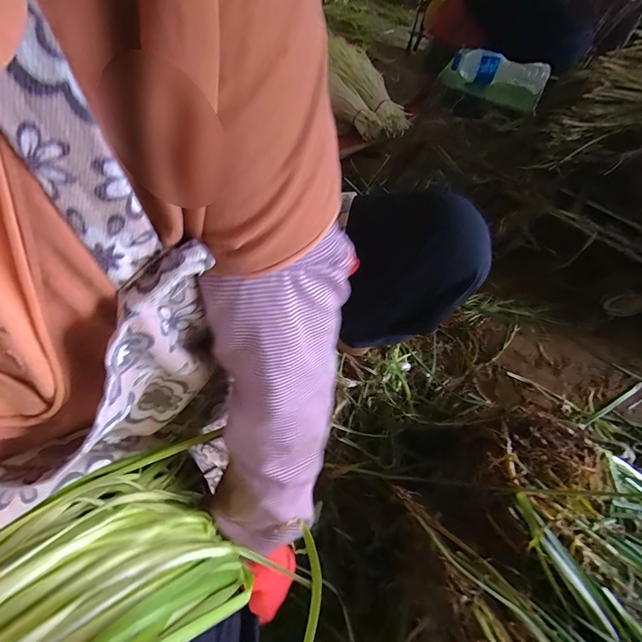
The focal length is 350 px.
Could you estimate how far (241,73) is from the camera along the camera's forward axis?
4.33 inches

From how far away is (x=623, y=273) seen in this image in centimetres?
76.6

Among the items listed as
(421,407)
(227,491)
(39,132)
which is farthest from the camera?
(421,407)

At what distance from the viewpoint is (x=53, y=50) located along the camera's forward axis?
90mm

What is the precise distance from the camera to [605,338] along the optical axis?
0.837 metres

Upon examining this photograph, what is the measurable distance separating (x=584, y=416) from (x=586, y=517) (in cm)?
40.3

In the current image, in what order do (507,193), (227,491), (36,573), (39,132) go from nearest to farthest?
(39,132) < (36,573) < (227,491) < (507,193)

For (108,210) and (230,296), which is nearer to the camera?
(108,210)

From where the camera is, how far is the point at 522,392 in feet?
2.451

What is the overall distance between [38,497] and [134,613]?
0.089 metres

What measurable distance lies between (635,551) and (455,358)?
410 mm

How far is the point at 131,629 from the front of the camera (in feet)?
0.576

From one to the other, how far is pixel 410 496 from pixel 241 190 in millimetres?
430

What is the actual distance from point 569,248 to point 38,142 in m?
1.024

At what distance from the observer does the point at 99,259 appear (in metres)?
0.129

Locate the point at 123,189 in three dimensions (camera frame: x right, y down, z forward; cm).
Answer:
(-6.6, -4.4, 11.5)

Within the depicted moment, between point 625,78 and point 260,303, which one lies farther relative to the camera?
point 625,78

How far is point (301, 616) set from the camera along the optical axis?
46.3 cm

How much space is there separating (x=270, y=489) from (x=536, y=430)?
39.4 cm

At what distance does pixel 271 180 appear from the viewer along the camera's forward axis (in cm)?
13.1

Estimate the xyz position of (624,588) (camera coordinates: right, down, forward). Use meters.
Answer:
(0.326, 0.286, 0.371)

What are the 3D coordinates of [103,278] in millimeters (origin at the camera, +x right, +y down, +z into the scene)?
(-85, -17, 135)

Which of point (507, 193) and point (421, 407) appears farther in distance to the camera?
point (507, 193)
